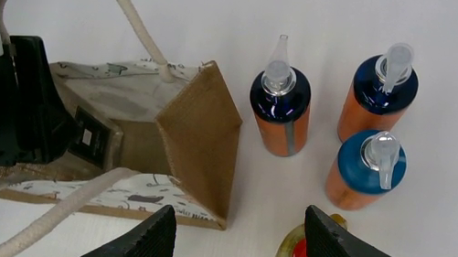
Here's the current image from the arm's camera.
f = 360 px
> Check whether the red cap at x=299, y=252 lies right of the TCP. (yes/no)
Yes.
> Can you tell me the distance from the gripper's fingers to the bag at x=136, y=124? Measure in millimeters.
Approximately 361 mm.
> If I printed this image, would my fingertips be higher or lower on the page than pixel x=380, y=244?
Higher.
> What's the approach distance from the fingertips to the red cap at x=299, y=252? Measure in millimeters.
Approximately 23 mm.
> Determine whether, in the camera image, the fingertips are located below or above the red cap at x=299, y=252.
Above.
